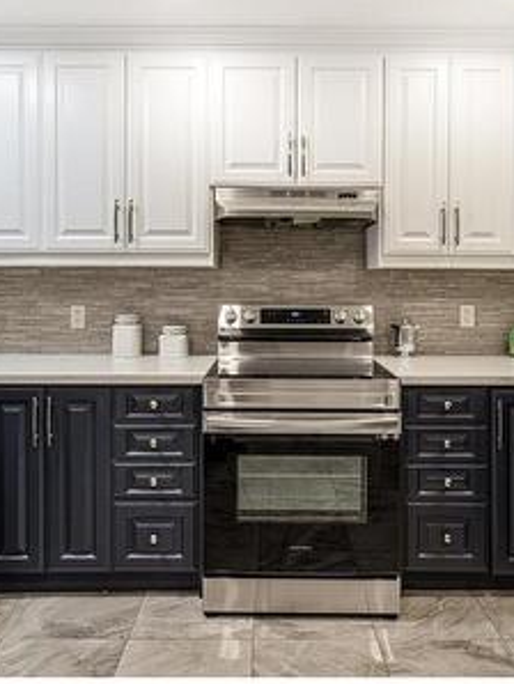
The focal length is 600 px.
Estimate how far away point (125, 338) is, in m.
2.863
